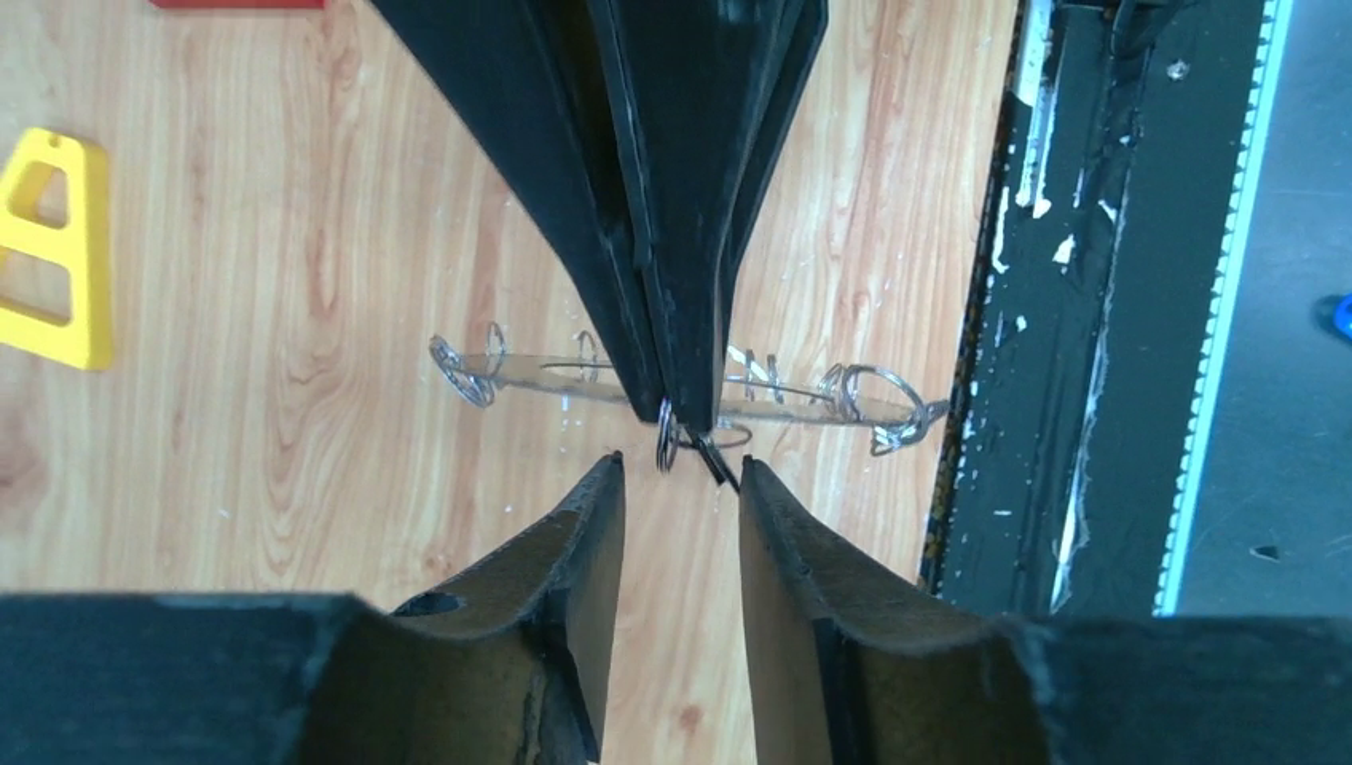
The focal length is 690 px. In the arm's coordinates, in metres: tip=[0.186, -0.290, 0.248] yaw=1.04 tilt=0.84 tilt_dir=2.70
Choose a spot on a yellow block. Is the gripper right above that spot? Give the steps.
Yellow block: at (72, 341)
Going straight down, the gripper lands at: (723, 398)
Offset right in the picture ≈ -0.373 m
Offset up in the picture ≈ 0.026 m
Picture right, in the arm's axes = (cos(yaw), sin(yaw)) = (cos(1.04), sin(1.04)) = (0.506, 0.862)
Picture up, in the arm's axes = (-sin(yaw), cos(yaw)) = (-0.862, 0.506)
Move = offset right × picture right + offset up × picture up = -0.373 × (0.506, 0.862) + 0.026 × (-0.862, 0.506) = (-0.211, -0.308) m
New position = tip + move = (0.186, -0.290) + (-0.211, -0.308) = (-0.025, -0.598) m
Length of the move = √((-0.211)² + (-0.308)²) = 0.373 m
Lined up (within 0.02 m)? 0.373 ≥ 0.02, so no
